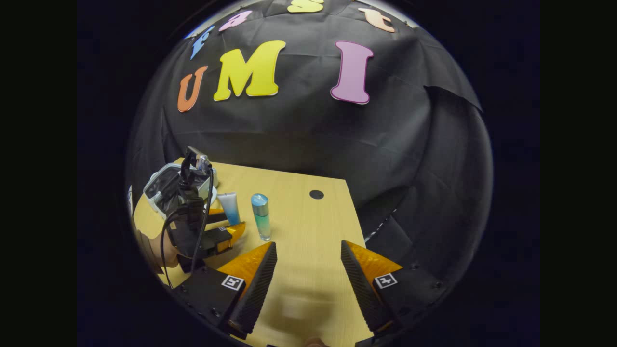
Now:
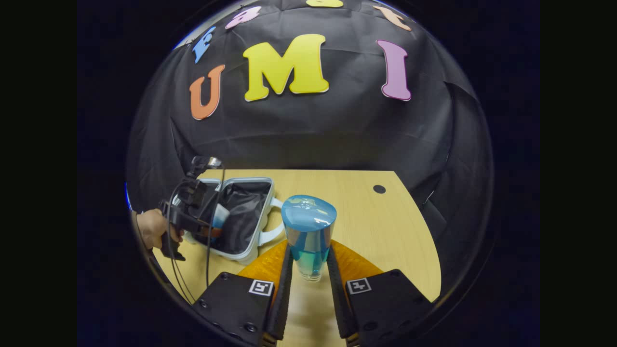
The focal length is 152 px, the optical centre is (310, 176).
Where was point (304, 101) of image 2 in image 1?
[256, 103]
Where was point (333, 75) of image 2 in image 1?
[285, 79]
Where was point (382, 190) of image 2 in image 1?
[320, 195]
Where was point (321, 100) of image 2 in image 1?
[271, 102]
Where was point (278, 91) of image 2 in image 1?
[237, 94]
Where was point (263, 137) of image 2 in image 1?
[222, 134]
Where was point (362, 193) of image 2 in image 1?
[297, 196]
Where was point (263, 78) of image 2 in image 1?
[229, 81]
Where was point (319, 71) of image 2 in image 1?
[272, 75]
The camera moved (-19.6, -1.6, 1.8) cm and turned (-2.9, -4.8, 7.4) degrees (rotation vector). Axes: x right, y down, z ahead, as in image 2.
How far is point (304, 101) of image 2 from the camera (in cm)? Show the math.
In image 1: (256, 103)
Lens distortion: too large to triangulate
Depth ≈ 51.8 cm
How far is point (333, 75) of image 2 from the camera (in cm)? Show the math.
In image 1: (285, 79)
Lens distortion: too large to triangulate
Depth ≈ 44.0 cm
